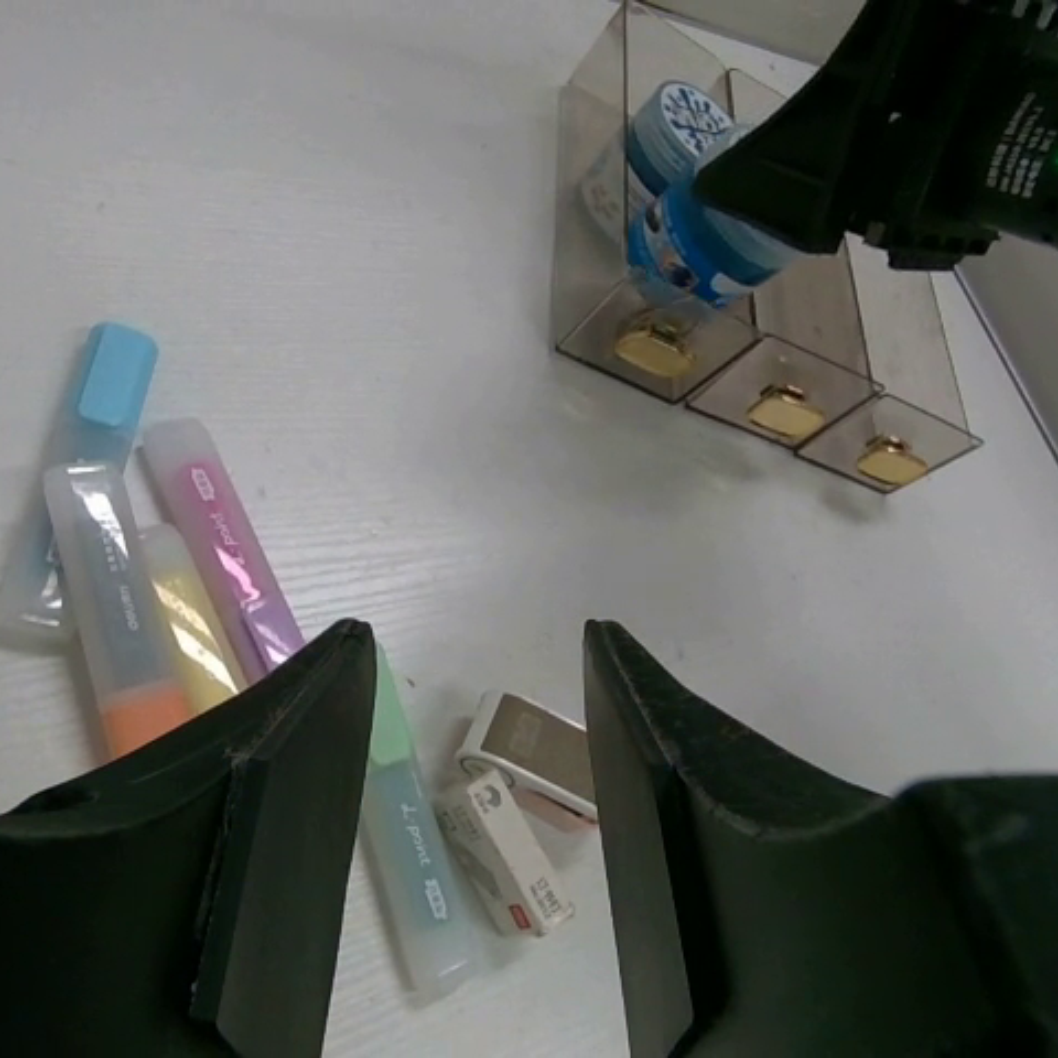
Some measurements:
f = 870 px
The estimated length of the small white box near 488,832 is 5.4 cm.
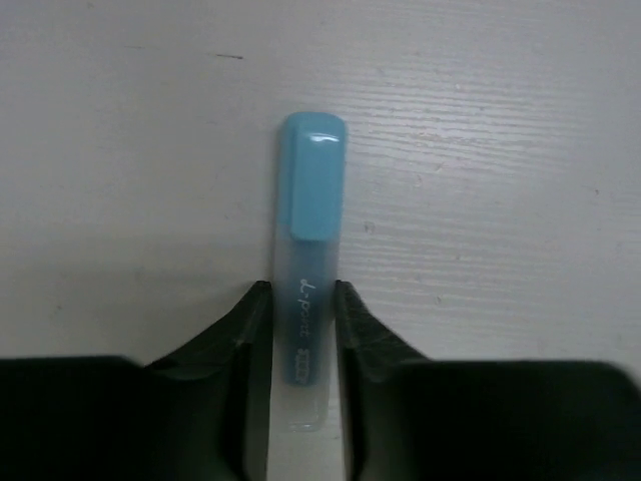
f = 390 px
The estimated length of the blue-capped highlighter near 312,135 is 10.2 cm.
